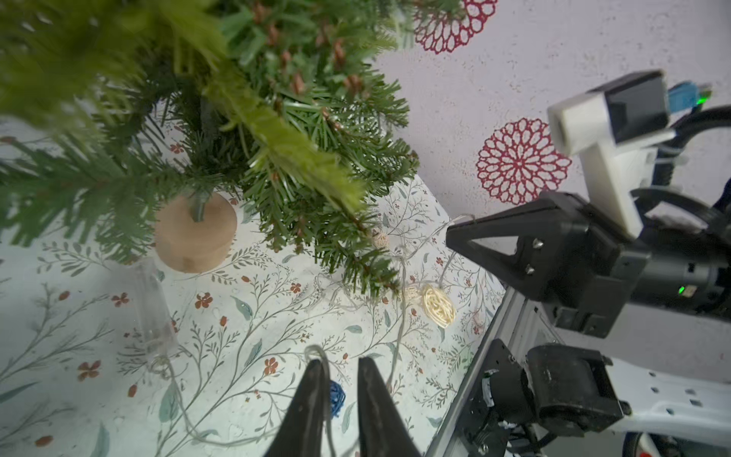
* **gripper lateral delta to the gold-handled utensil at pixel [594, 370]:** no gold-handled utensil in view
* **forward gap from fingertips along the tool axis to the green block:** not in frame
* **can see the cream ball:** yep
